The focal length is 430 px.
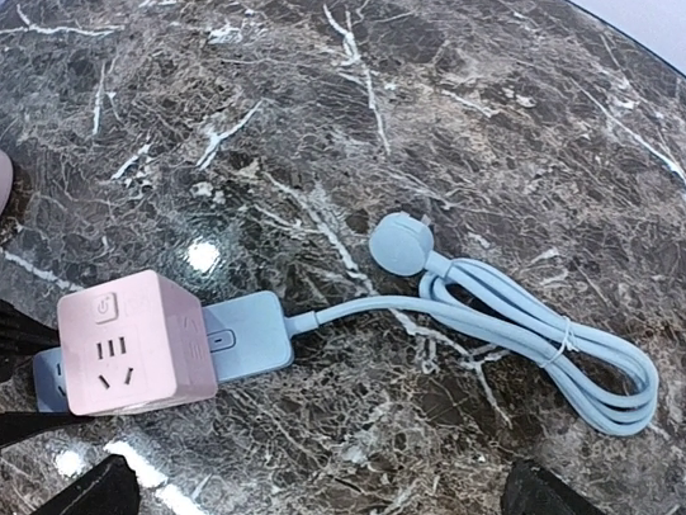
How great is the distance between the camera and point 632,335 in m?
0.256

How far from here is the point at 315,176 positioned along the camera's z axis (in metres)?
0.295

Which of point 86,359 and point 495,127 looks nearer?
point 86,359

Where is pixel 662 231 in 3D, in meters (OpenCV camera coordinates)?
(0.252, -0.022, 0.279)

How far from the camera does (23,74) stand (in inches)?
13.66

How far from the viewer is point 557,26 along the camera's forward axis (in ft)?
1.132

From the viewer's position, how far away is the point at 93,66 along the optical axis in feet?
1.117

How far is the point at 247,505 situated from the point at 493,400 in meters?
0.163

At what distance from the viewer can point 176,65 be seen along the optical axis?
1.094 feet

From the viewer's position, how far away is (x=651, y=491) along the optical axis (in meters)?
0.221

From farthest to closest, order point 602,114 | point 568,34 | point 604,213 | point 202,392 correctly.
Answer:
point 568,34, point 602,114, point 604,213, point 202,392

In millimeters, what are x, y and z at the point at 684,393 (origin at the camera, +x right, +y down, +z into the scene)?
(251, 97, 241)

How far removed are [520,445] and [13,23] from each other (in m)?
0.681

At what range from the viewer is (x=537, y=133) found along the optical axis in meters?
0.305

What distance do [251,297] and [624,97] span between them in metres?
0.358

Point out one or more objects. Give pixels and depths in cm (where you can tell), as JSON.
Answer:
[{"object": "bundled cord", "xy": [561, 355]}, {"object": "plug", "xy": [402, 241], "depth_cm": 25.8}, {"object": "table", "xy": [434, 76], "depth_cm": 32.2}]

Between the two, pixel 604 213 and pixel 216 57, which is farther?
pixel 216 57

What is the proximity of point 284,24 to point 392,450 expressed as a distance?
345mm
